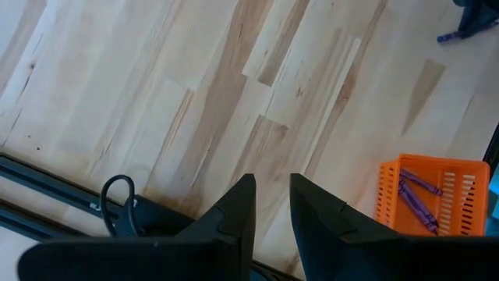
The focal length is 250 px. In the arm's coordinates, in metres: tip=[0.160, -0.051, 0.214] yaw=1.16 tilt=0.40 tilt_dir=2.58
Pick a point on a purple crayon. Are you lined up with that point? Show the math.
Purple crayon: pixel (406, 174)
Where the gripper would land: (248, 165)
Gap right in the picture ≈ 0.214 m
Gap up in the picture ≈ -0.015 m
Picture right, in the arm's axes = (cos(yaw), sin(yaw)) = (cos(1.16), sin(1.16)) = (0.399, 0.917)
Picture up, in the arm's axes = (-sin(yaw), cos(yaw)) = (-0.917, 0.399)
Move = gap right · picture right + gap up · picture up = 0.214 · (0.399, 0.917) + (-0.015) · (-0.917, 0.399) = (0.099, 0.190) m
Target = tip + move = (0.160, -0.051) + (0.099, 0.190) = (0.259, 0.139) m
Distance to move = √(0.099² + 0.190²) = 0.214 m
Lined up (within 0.02 m)? 0.214 ≥ 0.02, so no
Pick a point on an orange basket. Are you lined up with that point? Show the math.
Orange basket: pixel (458, 176)
Where the gripper would land: (248, 165)
Gap right in the picture ≈ 0.271 m
Gap up in the picture ≈ -0.015 m
Picture right, in the arm's axes = (cos(yaw), sin(yaw)) = (cos(1.16), sin(1.16)) = (0.399, 0.917)
Picture up, in the arm's axes = (-sin(yaw), cos(yaw)) = (-0.917, 0.399)
Move = gap right · picture right + gap up · picture up = 0.271 · (0.399, 0.917) + (-0.015) · (-0.917, 0.399) = (0.122, 0.243) m
Target = tip + move = (0.160, -0.051) + (0.122, 0.243) = (0.282, 0.192) m
Distance to move = √(0.122² + 0.243²) = 0.272 m
Lined up (within 0.02 m)? 0.272 ≥ 0.02, so no
